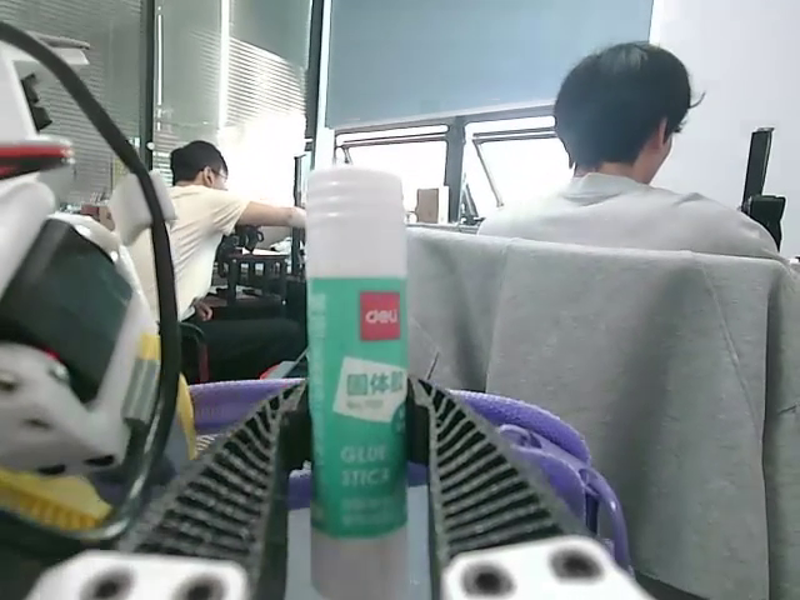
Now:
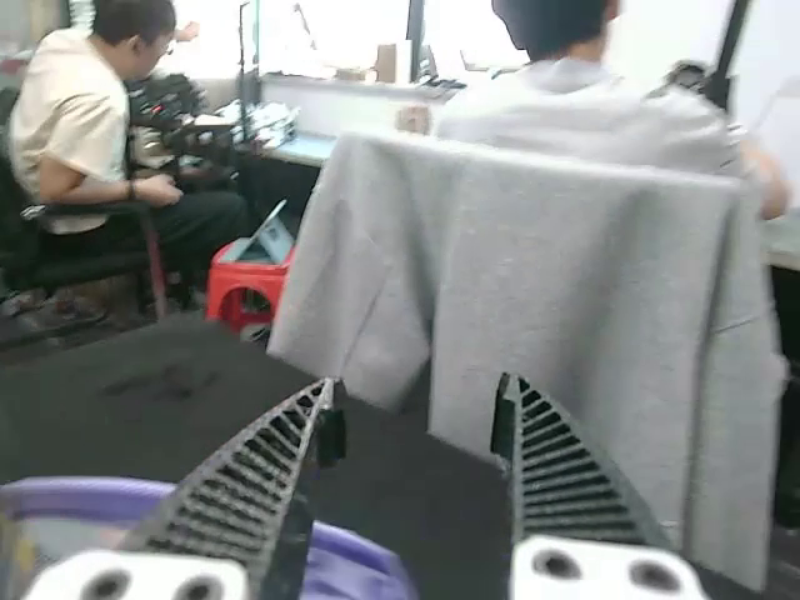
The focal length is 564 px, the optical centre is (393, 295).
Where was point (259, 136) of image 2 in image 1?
[305, 267]
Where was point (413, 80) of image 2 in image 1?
[451, 221]
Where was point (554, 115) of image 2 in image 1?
[592, 216]
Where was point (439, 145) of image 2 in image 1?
[484, 238]
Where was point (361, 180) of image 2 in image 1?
[411, 273]
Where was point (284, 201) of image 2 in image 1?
hidden
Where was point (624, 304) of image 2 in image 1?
[677, 384]
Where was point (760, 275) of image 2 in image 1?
out of view
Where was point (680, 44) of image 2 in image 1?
[707, 185]
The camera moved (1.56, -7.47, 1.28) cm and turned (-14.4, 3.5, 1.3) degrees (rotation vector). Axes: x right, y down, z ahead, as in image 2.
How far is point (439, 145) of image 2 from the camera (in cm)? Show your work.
Same point in image 1: (484, 238)
Lens distortion: small
Without the rotation = (484, 238) rotated by (14.4, -3.5, -1.3) degrees = (450, 87)
Shift in y = 87 - 145 = -58 px
Pixels from centre = 87 - 295 = -208 px
Depth = (focal length · move down - pixels from centre · move ahead) / shift = (564 · (-7.47) - (-208) · 1.28) / (-58) = (-4213.08 - (-266.24)) / (-58) = -3946.84 / (-58) = 68.0 cm
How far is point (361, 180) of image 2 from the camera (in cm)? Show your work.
Same point in image 1: (411, 273)
Lens distortion: small
Without the rotation = (411, 273) rotated by (14.4, -3.5, -1.3) degrees = (374, 126)
Shift in y = 126 - 180 = -54 px
Pixels from centre = 126 - 295 = -169 px
Depth = (focal length · move down - pixels from centre · move ahead) / shift = (564 · (-7.47) - (-169) · 1.28) / (-54) = (-4213.08 - (-216.32)) / (-54) = -3996.76 / (-54) = 74.0 cm
